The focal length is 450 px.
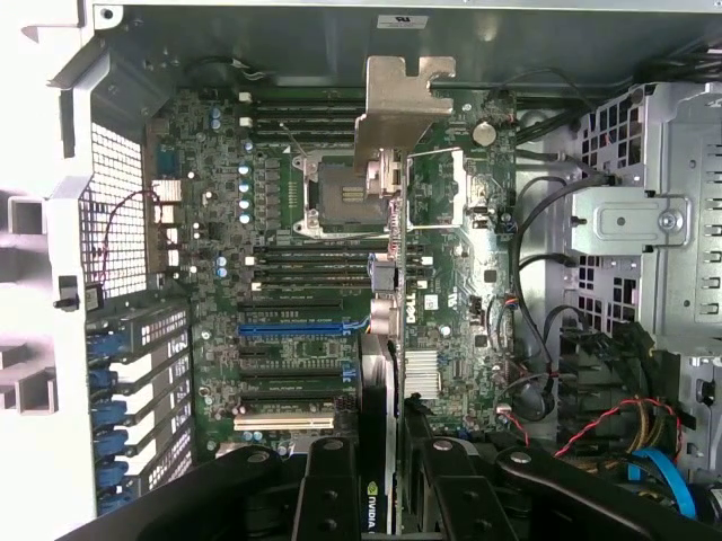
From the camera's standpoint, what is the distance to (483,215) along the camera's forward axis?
0.386 m

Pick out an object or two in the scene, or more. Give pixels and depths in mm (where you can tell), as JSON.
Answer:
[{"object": "empty processor socket", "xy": [339, 187], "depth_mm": 380}, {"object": "gpu", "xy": [389, 337]}, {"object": "motherboard", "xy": [282, 225], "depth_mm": 382}]

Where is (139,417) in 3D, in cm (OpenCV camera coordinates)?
(-14.4, 9.3, 28.8)

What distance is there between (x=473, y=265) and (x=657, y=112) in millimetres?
173

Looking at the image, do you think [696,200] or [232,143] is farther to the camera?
[232,143]

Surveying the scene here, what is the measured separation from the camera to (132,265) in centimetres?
32.1

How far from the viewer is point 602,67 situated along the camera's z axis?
334 millimetres

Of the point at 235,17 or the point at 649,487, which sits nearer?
the point at 235,17

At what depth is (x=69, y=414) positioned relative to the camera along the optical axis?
238 mm

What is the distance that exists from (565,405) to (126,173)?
373 mm

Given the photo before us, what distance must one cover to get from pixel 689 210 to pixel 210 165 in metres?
0.371

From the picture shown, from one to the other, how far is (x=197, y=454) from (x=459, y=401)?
23.9cm

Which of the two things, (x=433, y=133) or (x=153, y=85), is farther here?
(x=433, y=133)

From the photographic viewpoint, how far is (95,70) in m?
0.240

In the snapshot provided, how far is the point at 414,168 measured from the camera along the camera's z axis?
38.1cm

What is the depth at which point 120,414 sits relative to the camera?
0.273 m

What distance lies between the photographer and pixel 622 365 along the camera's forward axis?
0.322 meters

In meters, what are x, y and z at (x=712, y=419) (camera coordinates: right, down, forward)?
(0.247, 0.101, 0.308)
